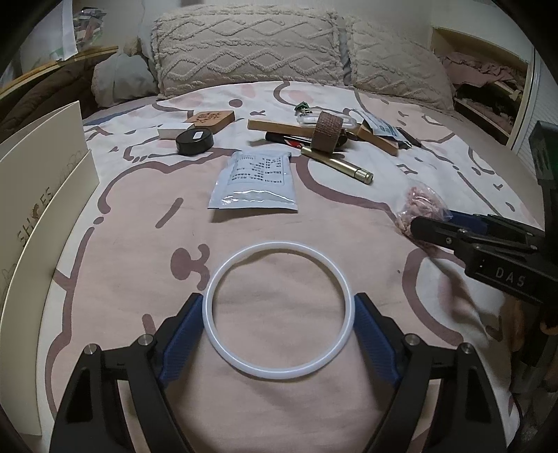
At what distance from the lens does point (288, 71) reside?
1.812 feet

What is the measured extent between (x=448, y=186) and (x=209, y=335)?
0.978 feet

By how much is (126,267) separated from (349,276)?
150 mm

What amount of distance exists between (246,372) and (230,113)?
0.323 meters

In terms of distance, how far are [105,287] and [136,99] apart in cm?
81.8

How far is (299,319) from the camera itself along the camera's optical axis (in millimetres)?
108

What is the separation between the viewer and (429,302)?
0.110m

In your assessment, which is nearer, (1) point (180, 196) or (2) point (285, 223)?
(2) point (285, 223)

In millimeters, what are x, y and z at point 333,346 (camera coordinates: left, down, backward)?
(-29, 53, -95)

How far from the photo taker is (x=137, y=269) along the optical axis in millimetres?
124

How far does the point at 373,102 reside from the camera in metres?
0.382

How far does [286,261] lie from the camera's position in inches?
5.21

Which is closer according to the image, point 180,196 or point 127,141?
point 180,196

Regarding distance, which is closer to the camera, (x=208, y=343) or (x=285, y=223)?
(x=208, y=343)

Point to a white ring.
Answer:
[279,310]

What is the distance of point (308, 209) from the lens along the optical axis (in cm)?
16.2

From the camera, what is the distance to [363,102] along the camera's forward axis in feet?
1.218

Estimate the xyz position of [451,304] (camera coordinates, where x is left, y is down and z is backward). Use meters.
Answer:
(-0.122, 0.045, -0.108)
